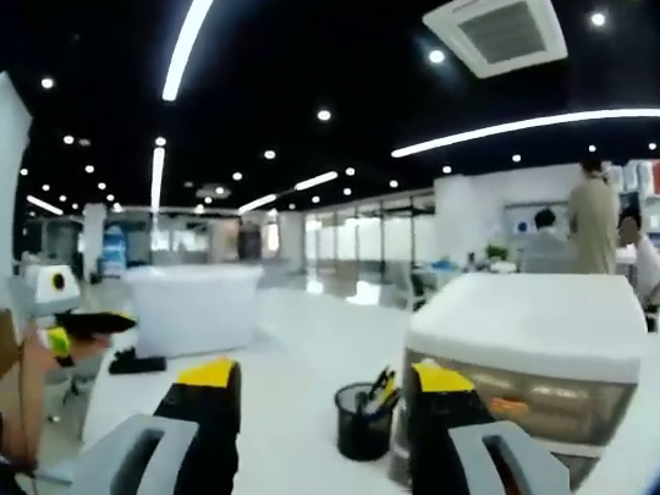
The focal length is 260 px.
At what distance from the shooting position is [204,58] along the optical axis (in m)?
1.684

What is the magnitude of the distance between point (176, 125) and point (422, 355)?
375.8cm

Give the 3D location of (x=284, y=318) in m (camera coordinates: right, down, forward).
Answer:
(-0.193, 0.299, 1.055)

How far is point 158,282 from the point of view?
1.802ft

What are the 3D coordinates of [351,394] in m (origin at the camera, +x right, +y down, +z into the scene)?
(0.031, 0.212, 0.332)

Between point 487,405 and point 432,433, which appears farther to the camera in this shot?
point 487,405

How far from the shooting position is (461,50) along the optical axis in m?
1.294

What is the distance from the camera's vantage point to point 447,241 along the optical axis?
4.830 metres

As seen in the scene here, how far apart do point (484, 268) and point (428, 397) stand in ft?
9.292

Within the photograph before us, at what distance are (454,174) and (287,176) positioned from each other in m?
3.472

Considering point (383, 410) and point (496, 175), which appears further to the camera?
point (496, 175)

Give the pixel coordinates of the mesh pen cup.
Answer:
[366, 418]

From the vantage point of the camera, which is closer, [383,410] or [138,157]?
[383,410]

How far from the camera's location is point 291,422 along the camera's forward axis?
36.8cm

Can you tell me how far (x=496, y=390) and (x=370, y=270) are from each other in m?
5.241

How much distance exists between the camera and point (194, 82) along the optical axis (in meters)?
2.010

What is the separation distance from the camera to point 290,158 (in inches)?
170.86

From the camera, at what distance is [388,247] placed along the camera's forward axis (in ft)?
18.178
